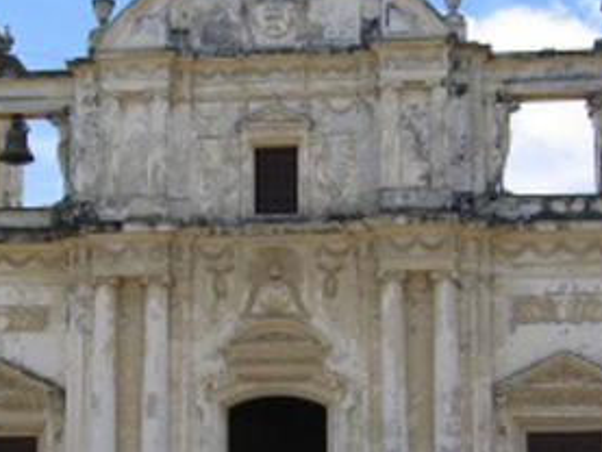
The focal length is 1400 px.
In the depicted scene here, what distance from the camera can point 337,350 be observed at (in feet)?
93.4

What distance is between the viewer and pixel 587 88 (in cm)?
2979

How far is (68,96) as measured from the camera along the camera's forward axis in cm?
3089

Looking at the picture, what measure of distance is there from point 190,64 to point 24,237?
5106mm

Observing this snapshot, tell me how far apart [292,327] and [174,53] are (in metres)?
6.39

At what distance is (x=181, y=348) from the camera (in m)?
28.8

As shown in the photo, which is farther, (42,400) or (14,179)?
(14,179)

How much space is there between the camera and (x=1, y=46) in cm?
3622

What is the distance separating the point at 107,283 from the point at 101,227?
3.83 ft

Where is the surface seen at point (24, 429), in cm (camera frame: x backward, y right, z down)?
(-2915, -579, 426)

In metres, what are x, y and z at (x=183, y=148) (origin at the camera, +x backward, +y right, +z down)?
(-29.90, -2.50, -1.64)

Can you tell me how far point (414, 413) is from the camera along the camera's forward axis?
27.8 m

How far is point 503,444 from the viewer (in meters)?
28.1

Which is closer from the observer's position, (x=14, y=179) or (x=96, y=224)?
(x=96, y=224)

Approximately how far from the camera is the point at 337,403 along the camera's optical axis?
28.2 metres

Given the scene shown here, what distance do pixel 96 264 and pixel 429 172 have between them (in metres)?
7.10

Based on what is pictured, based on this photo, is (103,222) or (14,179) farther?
(14,179)

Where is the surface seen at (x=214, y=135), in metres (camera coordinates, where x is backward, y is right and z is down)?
(-29.97, -1.85, -1.92)

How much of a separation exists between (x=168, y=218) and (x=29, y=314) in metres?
3.72

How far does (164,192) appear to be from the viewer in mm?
29394

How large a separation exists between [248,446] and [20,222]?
6.91m
